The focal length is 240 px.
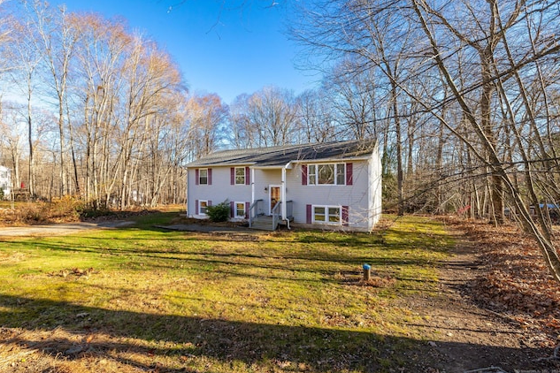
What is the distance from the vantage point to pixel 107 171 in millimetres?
23406

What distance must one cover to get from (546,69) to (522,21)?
2.85 feet

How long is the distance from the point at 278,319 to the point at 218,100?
108 ft

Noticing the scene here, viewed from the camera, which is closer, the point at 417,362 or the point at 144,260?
the point at 417,362

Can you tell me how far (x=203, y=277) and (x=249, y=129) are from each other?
28.8m

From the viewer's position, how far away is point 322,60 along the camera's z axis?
4190 millimetres

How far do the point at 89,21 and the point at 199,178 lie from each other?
1362cm

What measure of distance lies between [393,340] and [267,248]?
6.13m

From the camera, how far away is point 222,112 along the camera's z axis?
3388 cm

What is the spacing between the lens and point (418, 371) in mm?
2963

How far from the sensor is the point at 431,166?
16.9 ft

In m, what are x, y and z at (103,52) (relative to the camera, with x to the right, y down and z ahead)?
(-13.25, -10.03, 18.27)

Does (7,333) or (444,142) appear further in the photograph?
(444,142)

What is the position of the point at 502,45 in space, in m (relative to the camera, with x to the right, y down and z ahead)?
(3.72, -2.37, 4.10)

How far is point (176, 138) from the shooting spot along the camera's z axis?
31.4 metres

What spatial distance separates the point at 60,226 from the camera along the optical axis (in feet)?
45.7

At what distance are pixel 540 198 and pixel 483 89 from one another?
3.57 m

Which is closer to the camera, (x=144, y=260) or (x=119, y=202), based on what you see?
(x=144, y=260)

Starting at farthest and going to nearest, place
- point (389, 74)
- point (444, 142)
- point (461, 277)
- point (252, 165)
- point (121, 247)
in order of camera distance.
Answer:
point (252, 165) → point (121, 247) → point (461, 277) → point (444, 142) → point (389, 74)

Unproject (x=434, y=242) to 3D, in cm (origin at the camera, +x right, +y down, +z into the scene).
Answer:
(646, 235, 1021)

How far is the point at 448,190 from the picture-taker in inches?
158

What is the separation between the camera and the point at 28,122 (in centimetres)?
2147

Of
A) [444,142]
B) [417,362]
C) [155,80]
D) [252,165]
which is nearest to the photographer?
[417,362]
